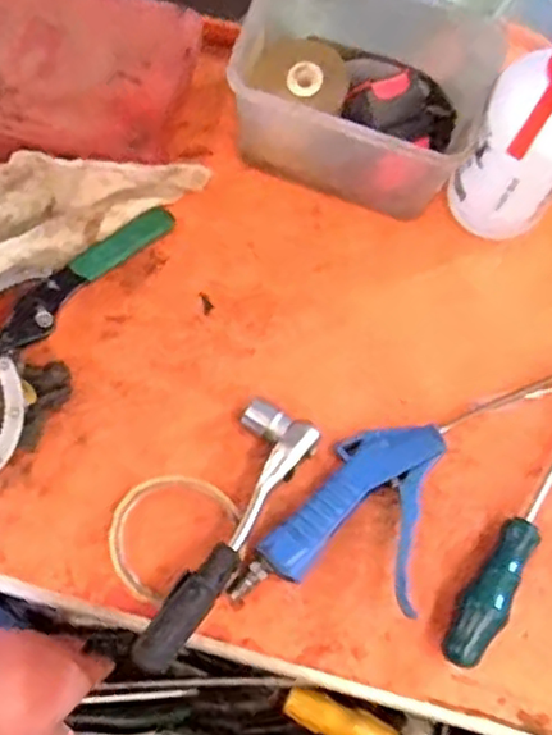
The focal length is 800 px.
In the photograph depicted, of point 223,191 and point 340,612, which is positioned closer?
point 340,612

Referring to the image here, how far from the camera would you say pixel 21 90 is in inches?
21.94

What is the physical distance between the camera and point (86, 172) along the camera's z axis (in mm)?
573

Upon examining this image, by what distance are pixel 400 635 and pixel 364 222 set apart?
0.295 metres

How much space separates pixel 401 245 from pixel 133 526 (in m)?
0.280

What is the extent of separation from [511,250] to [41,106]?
0.352 m

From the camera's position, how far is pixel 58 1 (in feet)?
1.909

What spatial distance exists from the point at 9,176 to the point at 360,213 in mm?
255

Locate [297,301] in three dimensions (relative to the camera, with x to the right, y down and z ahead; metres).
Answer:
(0.015, -0.047, 0.580)

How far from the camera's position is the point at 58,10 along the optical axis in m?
0.580

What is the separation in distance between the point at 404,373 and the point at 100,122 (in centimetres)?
27.3

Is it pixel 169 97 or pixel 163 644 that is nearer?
pixel 163 644

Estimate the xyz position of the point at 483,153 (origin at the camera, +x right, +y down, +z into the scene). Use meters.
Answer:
(0.130, -0.134, 0.520)

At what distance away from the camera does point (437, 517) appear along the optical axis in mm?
551

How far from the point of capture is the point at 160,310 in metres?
0.582

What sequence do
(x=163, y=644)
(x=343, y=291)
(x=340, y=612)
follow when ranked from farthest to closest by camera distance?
(x=343, y=291)
(x=340, y=612)
(x=163, y=644)

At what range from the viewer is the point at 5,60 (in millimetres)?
568

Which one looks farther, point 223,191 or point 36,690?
point 223,191

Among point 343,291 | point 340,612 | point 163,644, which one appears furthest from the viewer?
point 343,291

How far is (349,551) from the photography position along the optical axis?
542 mm

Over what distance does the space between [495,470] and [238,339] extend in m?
0.201

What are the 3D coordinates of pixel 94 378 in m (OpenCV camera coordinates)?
(-0.129, 0.008, 0.562)

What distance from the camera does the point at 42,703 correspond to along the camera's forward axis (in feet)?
1.646
